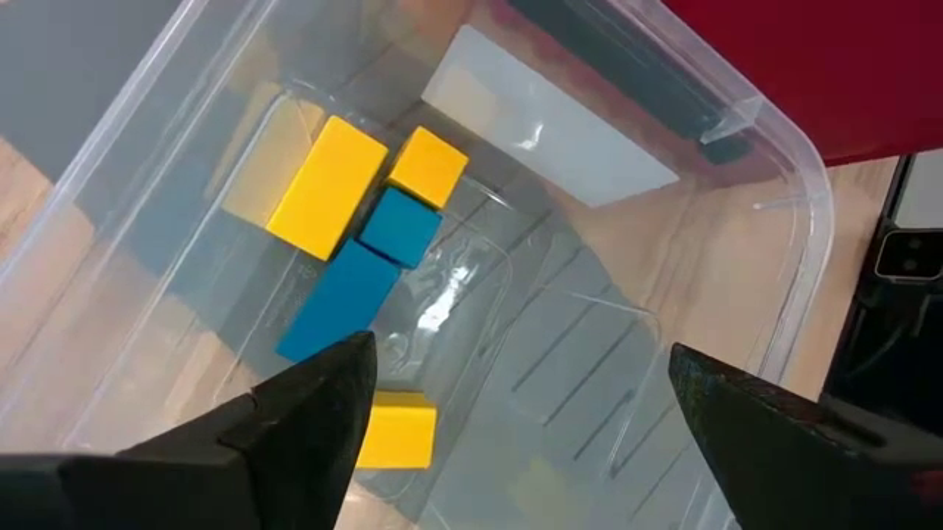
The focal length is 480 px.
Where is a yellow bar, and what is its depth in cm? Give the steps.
Location: (329, 186)
Edge pixels: (296, 245), (359, 132)
Size in pixels = √((359 − 296)² + (245 − 132)²) = 129 px
Real size ≈ 6.0 cm
Distance from the camera = focal length × real size ÷ size in pixels = 480 × 6.0 ÷ 129 = 22.3 cm
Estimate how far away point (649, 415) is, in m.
0.325
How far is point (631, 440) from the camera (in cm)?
32.1
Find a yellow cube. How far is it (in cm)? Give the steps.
Location: (430, 162)
Edge pixels: (401, 151), (456, 183)
Size in pixels = √((456 − 401)² + (183 − 151)²) = 64 px
Real size ≈ 3.2 cm
Distance from the camera = focal length × real size ÷ size in pixels = 480 × 3.2 ÷ 64 = 24.0 cm
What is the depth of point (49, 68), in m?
0.209
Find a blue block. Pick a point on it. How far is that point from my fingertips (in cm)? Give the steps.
Where the fingertips would meet: at (520, 352), depth ≈ 11.0 cm
Blue block: at (404, 221), depth ≈ 24.5 cm
Ahead = object depth − fingertip depth = 24.5 − 11.0 = 13.5 cm
Right of the fingertips ≈ -4.7 cm
Down from the fingertips ≈ -4.4 cm
Distance = √(ahead² + right² + down²) = √(13.5² + (-4.7)² + (-4.4)²) = 15.0 cm
